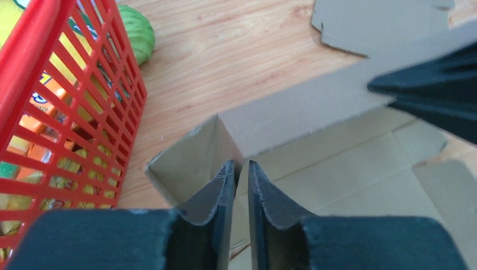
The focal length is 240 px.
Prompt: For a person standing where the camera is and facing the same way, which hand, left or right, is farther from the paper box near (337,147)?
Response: left

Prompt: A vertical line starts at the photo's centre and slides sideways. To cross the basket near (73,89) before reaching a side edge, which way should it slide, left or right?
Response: left

